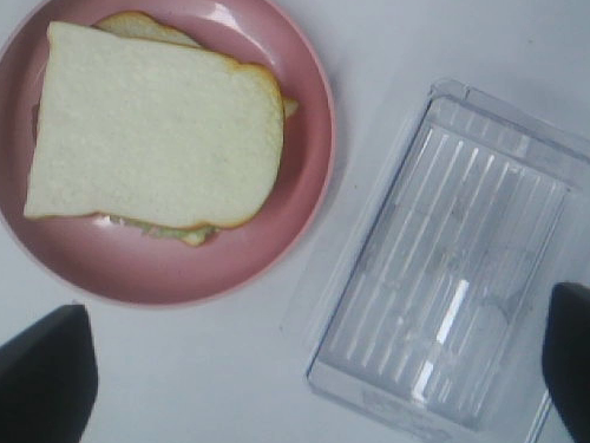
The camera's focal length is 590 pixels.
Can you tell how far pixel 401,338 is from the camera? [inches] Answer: It's about 14.9 inches away.
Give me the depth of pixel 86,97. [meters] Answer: The camera is 0.323 meters from pixel 86,97.
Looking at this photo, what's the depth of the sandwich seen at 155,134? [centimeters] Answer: It's 32.7 centimeters away.
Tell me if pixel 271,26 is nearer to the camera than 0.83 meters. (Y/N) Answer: Y
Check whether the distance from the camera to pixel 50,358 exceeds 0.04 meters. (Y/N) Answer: Y
